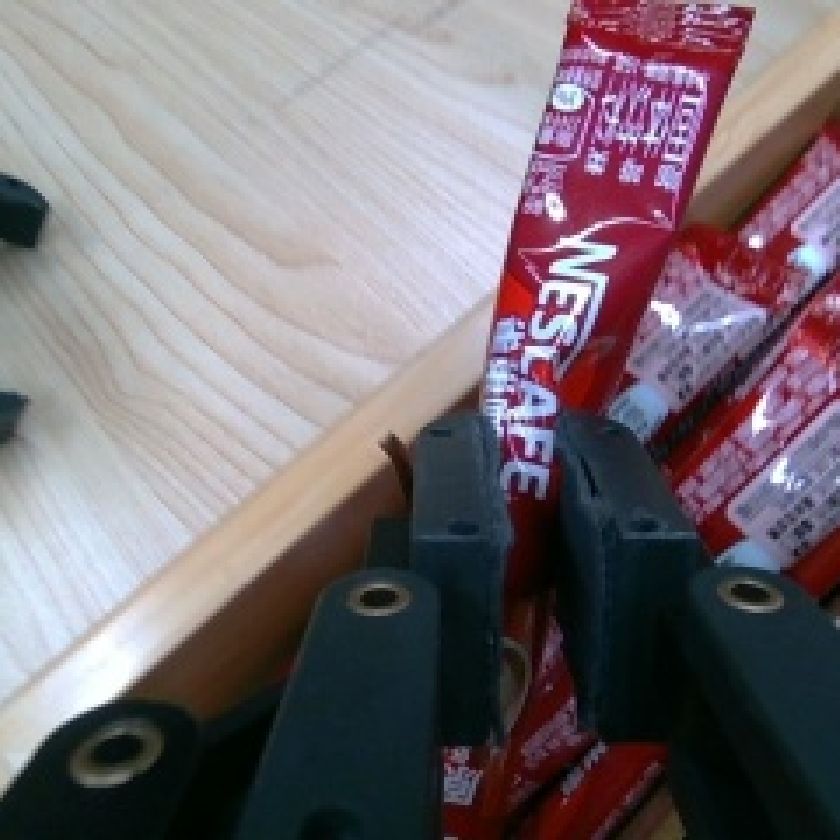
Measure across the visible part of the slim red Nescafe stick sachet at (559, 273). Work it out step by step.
True span ~ 1.9 cm
Opposite edges: (509, 255), (646, 306)
Span in the image = sqrt((646 - 509)**2 + (306 - 255)**2) = 146 px
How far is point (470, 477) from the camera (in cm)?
8.5
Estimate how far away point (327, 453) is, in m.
0.127
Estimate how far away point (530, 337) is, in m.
0.097
